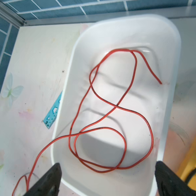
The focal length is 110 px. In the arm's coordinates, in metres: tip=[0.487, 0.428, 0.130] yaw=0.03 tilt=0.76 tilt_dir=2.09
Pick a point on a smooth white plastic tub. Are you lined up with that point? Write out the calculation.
Smooth white plastic tub: at (175, 51)
Where the gripper would land, going straight down: (132, 146)
Offset right in the picture ≈ 0.071 m
Offset up in the picture ≈ 0.116 m
Picture right, in the arm's axes = (cos(yaw), sin(yaw)) = (cos(0.03), sin(0.03)) = (1.000, 0.030)
Picture up, in the arm's axes = (-sin(yaw), cos(yaw)) = (-0.030, 1.000)
Move = offset right × picture right + offset up × picture up = 0.071 × (1.000, 0.030) + 0.116 × (-0.030, 1.000) = (0.068, 0.118) m
Goal = tip + move = (0.487, 0.428) + (0.068, 0.118) = (0.555, 0.546) m
Length of the move = √(0.068² + 0.118²) = 0.136 m
Lined up (within 0.02 m)? 0.136 ≥ 0.02, so no
